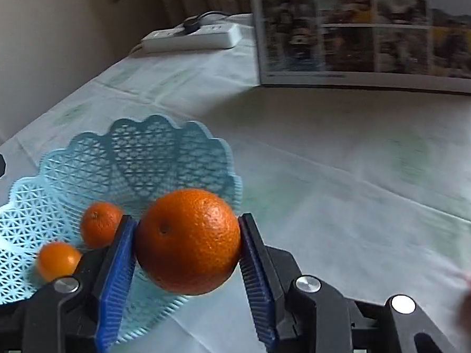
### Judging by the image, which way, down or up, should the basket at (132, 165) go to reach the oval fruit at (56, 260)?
down

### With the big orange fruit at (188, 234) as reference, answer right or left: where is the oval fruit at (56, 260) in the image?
left

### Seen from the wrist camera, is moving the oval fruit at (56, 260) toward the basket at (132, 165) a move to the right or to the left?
right

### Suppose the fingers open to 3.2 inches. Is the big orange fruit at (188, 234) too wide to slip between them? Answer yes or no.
No

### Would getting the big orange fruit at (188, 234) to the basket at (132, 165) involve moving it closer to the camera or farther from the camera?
farther

